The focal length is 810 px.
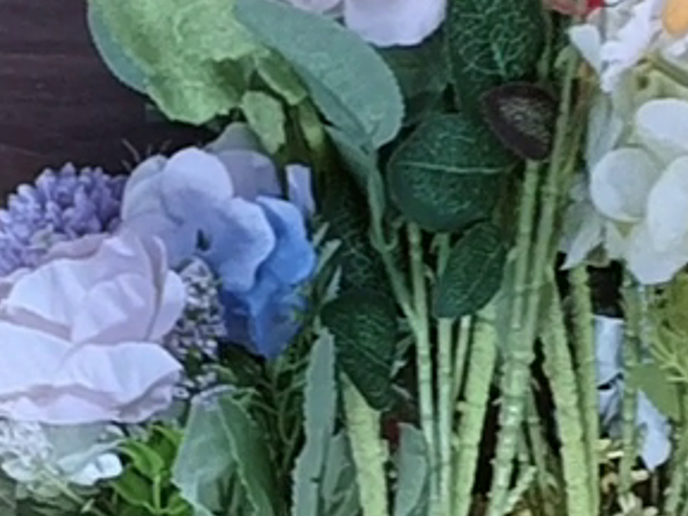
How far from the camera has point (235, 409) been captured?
171 millimetres

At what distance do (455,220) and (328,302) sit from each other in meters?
0.04

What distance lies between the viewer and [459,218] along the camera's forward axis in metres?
0.21

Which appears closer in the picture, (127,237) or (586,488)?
(127,237)

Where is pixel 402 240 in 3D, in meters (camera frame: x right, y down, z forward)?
(0.016, -0.005, 0.220)

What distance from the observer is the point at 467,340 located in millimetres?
227

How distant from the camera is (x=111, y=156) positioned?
0.944 ft

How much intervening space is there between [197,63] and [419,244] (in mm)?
76

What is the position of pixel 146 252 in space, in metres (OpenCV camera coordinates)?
(-0.042, -0.001, 0.171)

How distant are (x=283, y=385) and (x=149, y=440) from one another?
33 mm

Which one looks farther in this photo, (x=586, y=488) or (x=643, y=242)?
(x=586, y=488)

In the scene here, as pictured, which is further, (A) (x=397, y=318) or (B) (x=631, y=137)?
(A) (x=397, y=318)

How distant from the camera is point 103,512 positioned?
0.586 feet

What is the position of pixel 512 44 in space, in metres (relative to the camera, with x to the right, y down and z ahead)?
(0.045, -0.055, 0.204)

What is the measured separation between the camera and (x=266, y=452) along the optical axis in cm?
17.9

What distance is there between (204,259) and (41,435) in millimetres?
57

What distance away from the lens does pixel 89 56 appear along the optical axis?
29.4 centimetres

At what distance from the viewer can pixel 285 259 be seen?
18.5 centimetres

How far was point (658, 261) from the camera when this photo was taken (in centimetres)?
16.6

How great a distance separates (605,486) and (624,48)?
167 mm

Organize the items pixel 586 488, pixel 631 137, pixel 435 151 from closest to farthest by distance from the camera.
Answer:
pixel 631 137 < pixel 435 151 < pixel 586 488

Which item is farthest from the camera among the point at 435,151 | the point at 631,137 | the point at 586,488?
the point at 586,488
